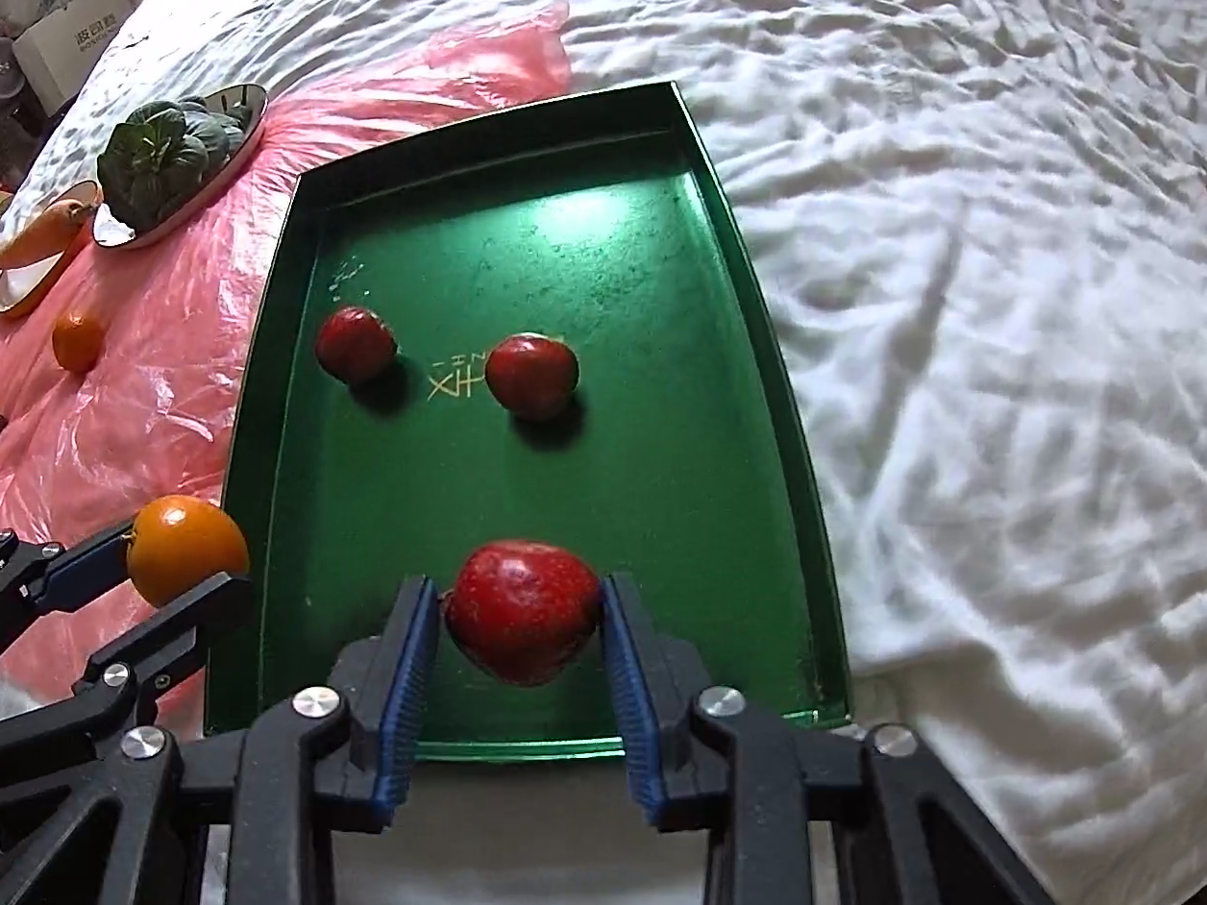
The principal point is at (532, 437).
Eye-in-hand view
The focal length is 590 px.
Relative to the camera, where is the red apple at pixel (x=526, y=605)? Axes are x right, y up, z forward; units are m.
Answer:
[0.002, -0.030, 0.103]
